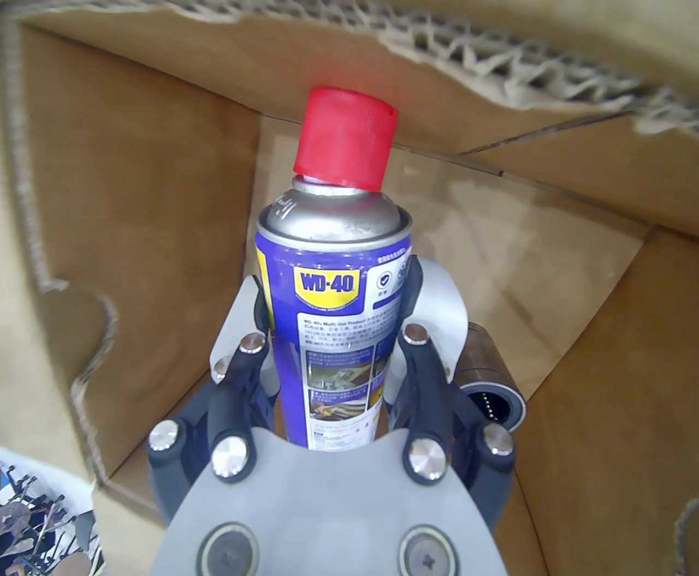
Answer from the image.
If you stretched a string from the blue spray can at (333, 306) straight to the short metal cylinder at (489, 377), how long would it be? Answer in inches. 4.9
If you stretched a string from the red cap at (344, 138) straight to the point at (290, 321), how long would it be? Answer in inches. 2.5
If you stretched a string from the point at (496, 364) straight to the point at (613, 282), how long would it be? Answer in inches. 4.5
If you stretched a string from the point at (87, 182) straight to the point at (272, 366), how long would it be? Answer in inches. 3.7
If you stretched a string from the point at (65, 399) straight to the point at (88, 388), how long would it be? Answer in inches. 0.4
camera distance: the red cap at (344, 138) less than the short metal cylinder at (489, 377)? yep
